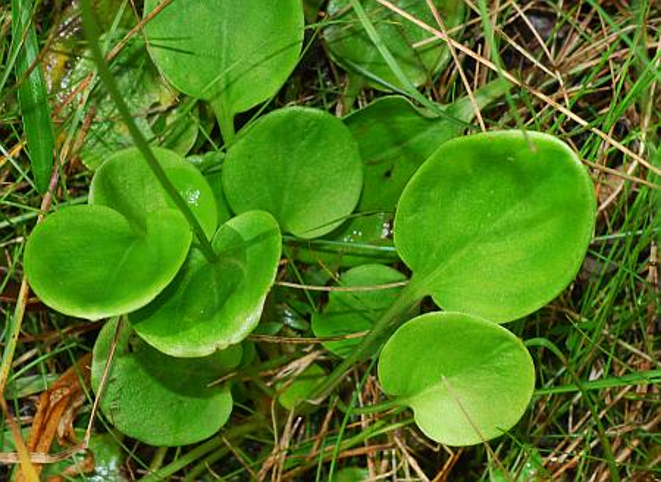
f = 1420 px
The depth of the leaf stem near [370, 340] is 282 millimetres.
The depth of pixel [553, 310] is 308 millimetres.
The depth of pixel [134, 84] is 311 millimetres.
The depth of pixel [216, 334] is 263 millimetres.
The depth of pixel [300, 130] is 284 millimetres.
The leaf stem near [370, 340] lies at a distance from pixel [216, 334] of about 35 millimetres.
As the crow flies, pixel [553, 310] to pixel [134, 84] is 104 millimetres.
